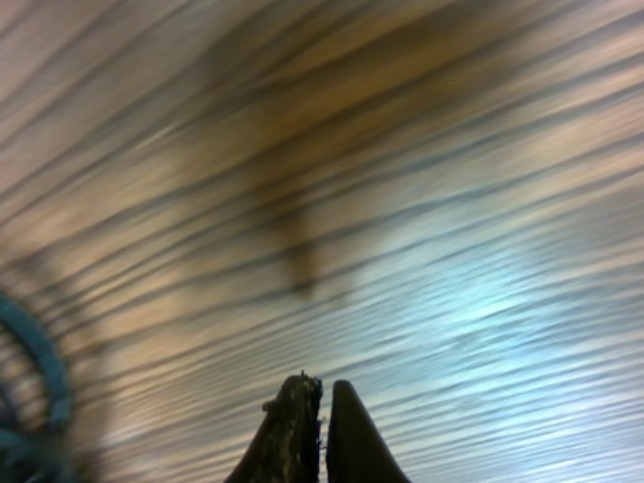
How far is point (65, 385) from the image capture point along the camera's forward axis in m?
0.134

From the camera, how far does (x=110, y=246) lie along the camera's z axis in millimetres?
110

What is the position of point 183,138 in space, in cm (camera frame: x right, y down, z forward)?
(-2.9, -2.2, 9.6)

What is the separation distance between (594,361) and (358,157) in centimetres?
8.1

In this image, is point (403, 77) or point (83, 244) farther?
point (83, 244)

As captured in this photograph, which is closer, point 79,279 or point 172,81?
point 172,81

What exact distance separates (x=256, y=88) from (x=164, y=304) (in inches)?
2.39

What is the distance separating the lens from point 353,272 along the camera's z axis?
10.8 cm

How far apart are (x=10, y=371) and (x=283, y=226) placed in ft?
0.320

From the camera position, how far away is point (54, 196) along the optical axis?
105 mm

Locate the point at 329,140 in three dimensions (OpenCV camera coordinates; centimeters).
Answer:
(0.2, -2.1, 9.4)

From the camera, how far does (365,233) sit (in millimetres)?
103

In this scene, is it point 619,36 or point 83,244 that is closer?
point 619,36

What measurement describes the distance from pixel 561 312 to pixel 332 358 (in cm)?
5.9

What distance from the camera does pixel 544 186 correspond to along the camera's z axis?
3.71 inches

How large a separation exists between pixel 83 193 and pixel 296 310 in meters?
0.057

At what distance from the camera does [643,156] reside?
0.090 meters

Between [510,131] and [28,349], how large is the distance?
13.8 cm

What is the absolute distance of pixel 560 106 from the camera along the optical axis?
87mm

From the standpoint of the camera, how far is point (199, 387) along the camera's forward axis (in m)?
0.130

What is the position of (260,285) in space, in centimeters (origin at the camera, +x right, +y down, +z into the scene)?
(-1.5, 1.1, 11.2)
